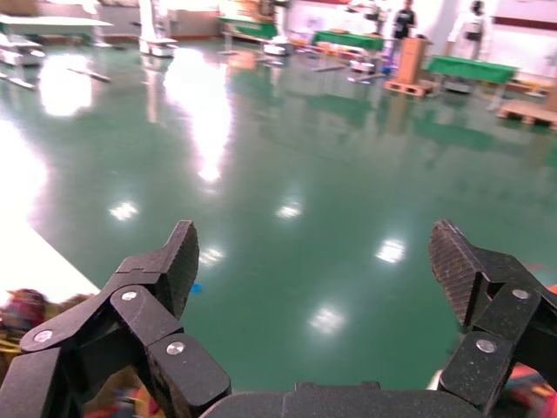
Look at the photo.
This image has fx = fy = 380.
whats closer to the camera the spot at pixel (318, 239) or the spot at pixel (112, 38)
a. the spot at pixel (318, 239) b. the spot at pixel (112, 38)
a

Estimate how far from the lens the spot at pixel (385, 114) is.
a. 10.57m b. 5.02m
b

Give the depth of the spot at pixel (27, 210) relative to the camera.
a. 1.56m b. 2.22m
b

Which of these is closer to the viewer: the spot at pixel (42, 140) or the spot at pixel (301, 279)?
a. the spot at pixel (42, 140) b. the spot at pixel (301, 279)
b

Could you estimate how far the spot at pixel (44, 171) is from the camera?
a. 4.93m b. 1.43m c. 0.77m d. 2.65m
d

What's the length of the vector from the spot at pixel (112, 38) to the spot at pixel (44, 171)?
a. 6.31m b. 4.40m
a

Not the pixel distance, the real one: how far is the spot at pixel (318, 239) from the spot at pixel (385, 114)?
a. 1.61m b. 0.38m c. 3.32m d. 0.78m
c

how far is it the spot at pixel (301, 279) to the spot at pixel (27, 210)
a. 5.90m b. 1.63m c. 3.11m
b

